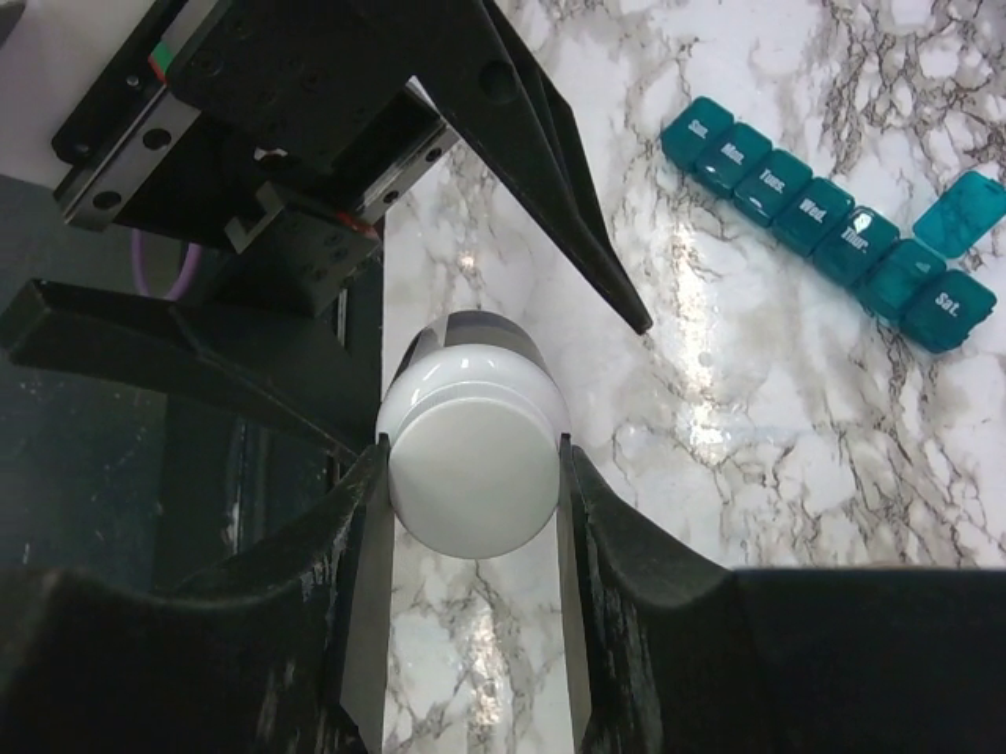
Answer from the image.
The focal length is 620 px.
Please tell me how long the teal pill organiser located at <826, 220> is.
Estimated 41 mm.
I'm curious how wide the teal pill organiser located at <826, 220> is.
About 26 mm, judging by the image.
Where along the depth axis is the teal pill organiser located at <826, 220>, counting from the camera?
The depth is 342 mm.
